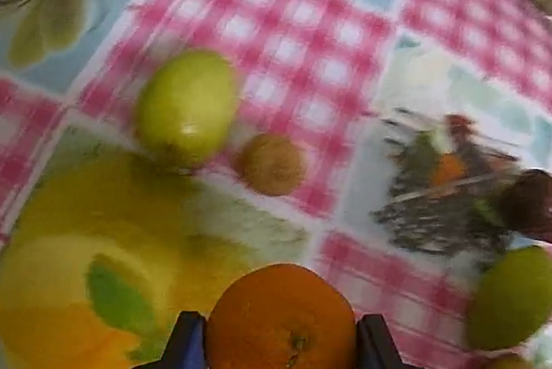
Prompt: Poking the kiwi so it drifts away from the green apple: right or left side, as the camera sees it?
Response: left

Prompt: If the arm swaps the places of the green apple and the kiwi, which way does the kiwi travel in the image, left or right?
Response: left

